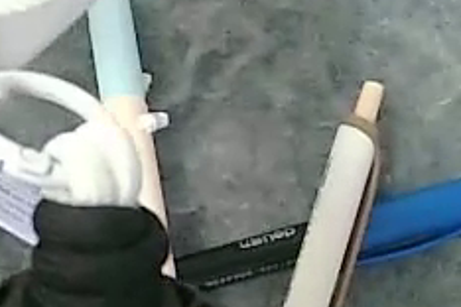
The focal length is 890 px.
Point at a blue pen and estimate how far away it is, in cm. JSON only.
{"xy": [416, 221], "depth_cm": 23.7}
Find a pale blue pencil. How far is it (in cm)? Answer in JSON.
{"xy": [113, 42], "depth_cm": 24.1}
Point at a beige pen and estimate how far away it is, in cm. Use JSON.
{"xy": [331, 221], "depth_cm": 22.5}
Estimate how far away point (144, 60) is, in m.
0.254
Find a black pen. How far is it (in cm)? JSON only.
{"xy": [235, 258], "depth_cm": 23.4}
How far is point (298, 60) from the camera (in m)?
0.255
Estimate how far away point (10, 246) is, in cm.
24.0
